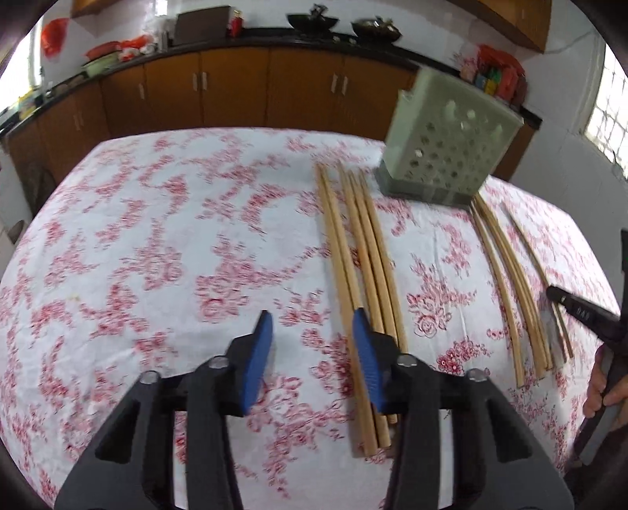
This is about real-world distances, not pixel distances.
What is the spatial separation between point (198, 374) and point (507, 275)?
11.12 inches

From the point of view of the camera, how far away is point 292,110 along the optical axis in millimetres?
1149

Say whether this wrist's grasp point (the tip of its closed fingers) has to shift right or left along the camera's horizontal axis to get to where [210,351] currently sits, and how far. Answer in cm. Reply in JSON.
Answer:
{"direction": "left", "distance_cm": 6.0}

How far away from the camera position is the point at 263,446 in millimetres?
95

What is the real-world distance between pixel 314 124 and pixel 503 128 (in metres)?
1.239

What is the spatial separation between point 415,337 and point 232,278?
130 millimetres

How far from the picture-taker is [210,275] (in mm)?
156

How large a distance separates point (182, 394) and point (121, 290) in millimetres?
120

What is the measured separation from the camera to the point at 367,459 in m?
0.095

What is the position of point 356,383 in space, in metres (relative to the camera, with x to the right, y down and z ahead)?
(0.025, 0.074, 0.125)

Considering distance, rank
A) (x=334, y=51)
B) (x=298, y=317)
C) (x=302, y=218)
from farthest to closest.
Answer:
(x=334, y=51) > (x=302, y=218) > (x=298, y=317)

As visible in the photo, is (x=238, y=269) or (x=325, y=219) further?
(x=325, y=219)

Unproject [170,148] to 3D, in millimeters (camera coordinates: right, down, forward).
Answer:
(-188, -141, 257)

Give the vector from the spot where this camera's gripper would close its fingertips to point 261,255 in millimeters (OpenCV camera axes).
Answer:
(-37, -34, 43)

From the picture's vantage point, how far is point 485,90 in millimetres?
1165

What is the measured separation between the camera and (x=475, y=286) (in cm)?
18.1

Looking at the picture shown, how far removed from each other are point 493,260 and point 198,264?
0.276 metres

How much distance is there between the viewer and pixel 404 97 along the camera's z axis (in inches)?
7.22

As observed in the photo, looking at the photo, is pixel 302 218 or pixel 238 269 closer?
pixel 238 269

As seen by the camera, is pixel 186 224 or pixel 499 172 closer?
pixel 186 224

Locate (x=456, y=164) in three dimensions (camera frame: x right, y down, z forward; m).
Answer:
(0.149, -0.094, 0.208)

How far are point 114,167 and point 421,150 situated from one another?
373 millimetres

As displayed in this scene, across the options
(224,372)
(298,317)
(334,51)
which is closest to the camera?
(224,372)

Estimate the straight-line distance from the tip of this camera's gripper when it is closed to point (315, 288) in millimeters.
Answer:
34

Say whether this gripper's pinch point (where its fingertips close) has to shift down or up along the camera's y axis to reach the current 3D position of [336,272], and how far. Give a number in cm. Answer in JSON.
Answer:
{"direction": "up", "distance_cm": 2.2}

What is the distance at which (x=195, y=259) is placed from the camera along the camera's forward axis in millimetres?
163

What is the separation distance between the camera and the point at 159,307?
134 mm
